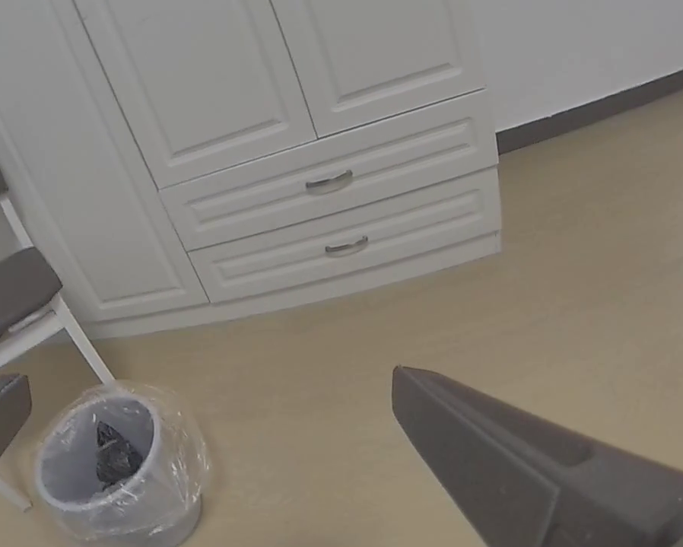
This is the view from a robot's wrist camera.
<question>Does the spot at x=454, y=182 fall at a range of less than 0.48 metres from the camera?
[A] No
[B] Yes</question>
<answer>[A]</answer>
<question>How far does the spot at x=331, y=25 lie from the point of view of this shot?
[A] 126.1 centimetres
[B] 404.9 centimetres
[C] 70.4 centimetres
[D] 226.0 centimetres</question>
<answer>[C]</answer>
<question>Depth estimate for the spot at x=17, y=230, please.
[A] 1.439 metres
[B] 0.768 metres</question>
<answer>[B]</answer>
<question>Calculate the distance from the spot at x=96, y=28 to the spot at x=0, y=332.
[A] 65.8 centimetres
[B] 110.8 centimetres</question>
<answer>[A]</answer>
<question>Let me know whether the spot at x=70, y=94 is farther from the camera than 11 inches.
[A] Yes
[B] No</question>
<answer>[A]</answer>
